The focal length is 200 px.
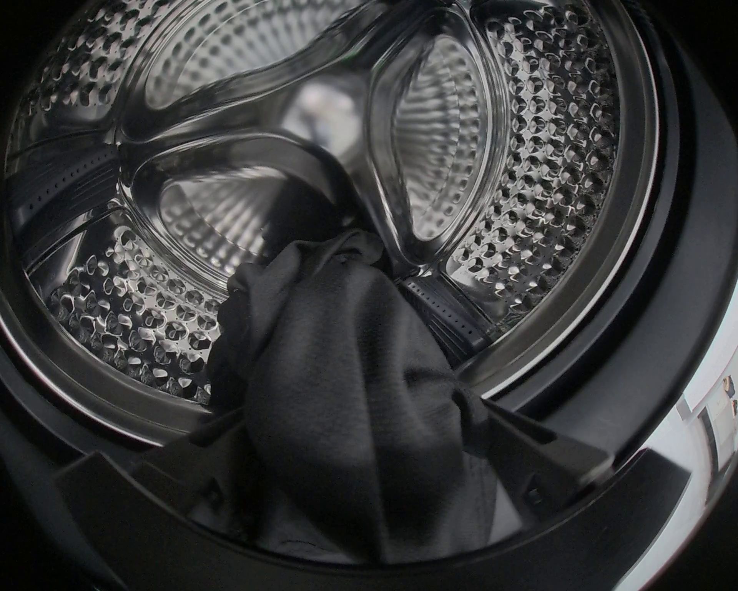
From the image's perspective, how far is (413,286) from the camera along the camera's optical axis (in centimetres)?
26.3

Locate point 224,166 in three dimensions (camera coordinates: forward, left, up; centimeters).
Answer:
(15.8, 15.1, 13.6)

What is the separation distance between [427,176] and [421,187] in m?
0.02

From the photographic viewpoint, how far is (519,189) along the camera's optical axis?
0.658 feet

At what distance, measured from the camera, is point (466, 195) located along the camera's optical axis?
0.843 ft

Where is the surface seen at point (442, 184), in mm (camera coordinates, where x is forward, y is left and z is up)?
(259, -109, 163)

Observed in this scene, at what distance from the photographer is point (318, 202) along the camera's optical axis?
0.22 m

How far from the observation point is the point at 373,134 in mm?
170

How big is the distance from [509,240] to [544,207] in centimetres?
6.0

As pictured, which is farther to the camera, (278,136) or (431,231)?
(431,231)

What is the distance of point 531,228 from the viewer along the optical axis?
0.19 m

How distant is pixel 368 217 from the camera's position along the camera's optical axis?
0.24 metres

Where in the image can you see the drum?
[537,153]

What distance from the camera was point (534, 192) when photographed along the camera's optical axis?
0.18 meters

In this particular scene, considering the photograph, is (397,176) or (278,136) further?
(397,176)

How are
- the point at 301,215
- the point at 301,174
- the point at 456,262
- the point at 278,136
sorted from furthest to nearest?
the point at 456,262, the point at 301,215, the point at 301,174, the point at 278,136

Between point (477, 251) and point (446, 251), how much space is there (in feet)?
0.17

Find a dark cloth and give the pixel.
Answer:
(345, 399)

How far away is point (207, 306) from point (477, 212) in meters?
0.39
